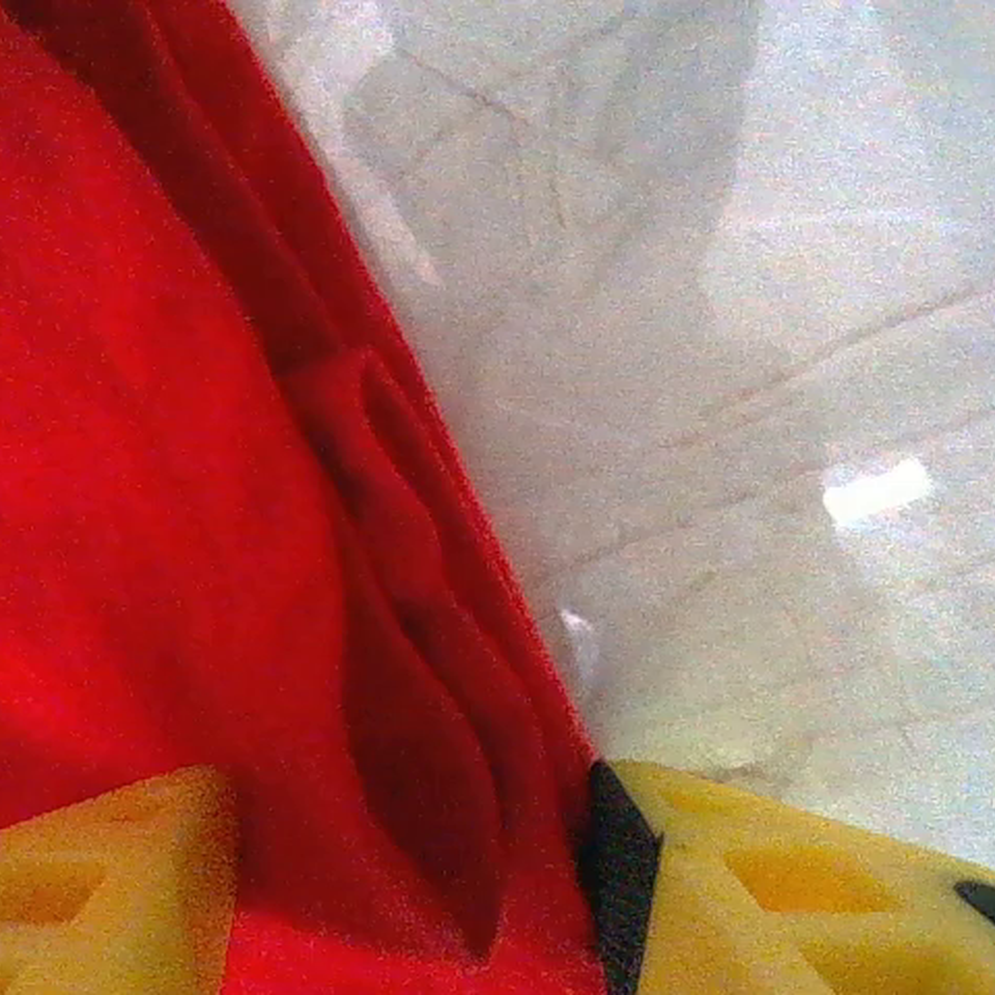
In this image, the red cloth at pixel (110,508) sits on the gripper's left.
Along the tool axis, the red cloth sits beyond the tool tip by 0.8 cm.
The gripper, to aim squarely at the red cloth, must move in the image up.
